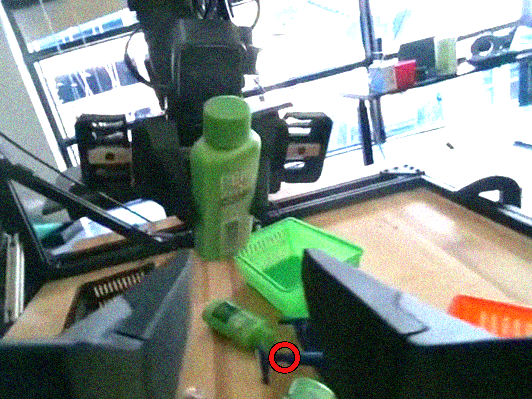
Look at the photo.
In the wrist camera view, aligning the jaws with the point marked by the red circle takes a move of 2.0 inches right and 7.9 inches down.
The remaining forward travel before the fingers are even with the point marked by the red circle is 6.5 inches.
